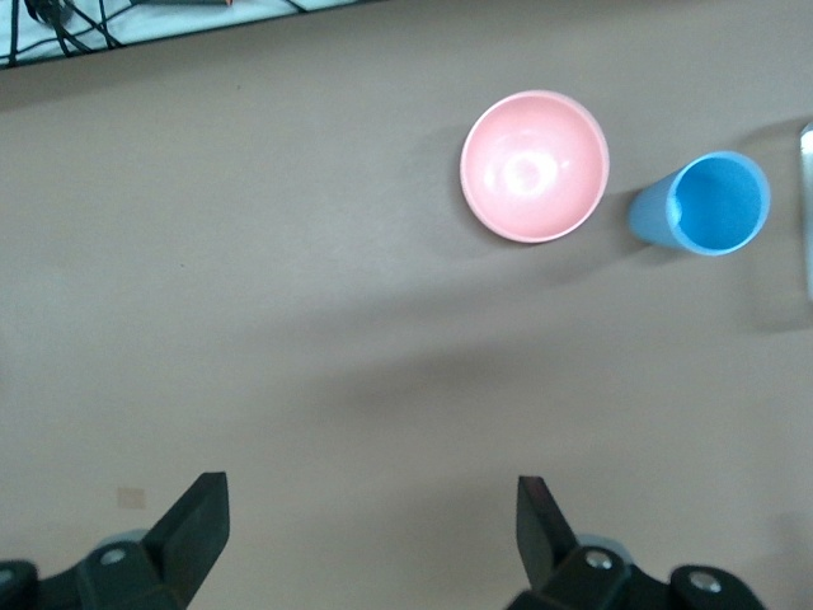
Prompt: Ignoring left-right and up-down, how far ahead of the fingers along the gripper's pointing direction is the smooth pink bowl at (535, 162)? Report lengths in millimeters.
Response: Around 343 millimeters forward.

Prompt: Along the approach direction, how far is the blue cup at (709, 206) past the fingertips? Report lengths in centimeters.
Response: About 31.0 centimeters along the axis.

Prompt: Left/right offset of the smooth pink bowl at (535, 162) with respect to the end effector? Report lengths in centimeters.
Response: Probably 13.9 centimeters right.

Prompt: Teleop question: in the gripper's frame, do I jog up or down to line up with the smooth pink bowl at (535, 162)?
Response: Go up.

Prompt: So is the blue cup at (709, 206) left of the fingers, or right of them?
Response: Right for the blue cup at (709, 206).

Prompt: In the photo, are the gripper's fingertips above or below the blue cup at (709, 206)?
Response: In the photo, the gripper's fingertips are below the blue cup at (709, 206).

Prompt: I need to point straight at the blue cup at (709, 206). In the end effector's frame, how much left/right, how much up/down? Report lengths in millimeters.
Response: The gripper should go 297 millimeters right and 119 millimeters up.

